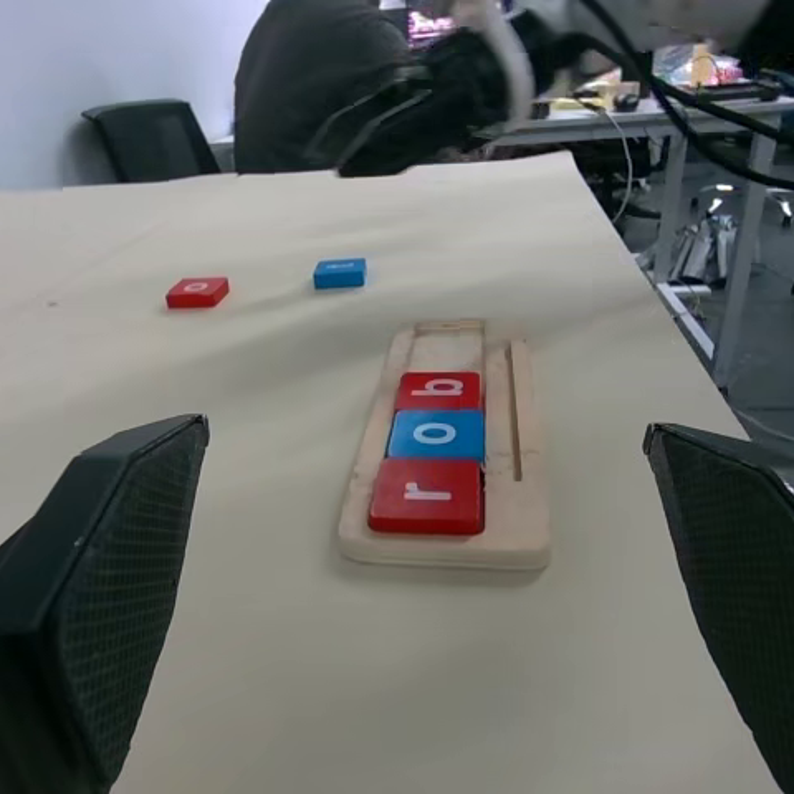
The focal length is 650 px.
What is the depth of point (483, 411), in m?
0.244
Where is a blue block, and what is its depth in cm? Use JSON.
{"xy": [422, 434], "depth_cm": 22.4}
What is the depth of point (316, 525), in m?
0.206
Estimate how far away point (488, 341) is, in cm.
30.0
